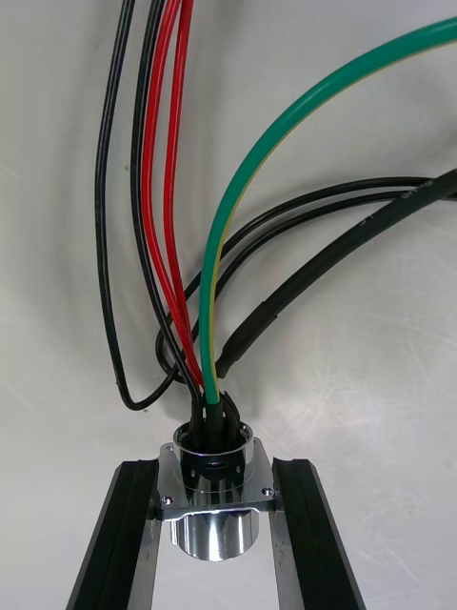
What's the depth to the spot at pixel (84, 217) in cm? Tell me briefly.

The estimated depth of the spot at pixel (84, 217) from the camera is 9.7 centimetres.

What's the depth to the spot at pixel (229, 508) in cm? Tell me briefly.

The estimated depth of the spot at pixel (229, 508) from the camera is 9.4 centimetres.

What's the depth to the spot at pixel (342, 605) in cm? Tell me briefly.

The estimated depth of the spot at pixel (342, 605) from the camera is 6.5 centimetres.

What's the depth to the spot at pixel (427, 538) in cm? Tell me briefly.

The estimated depth of the spot at pixel (427, 538) from the camera is 14.7 centimetres.

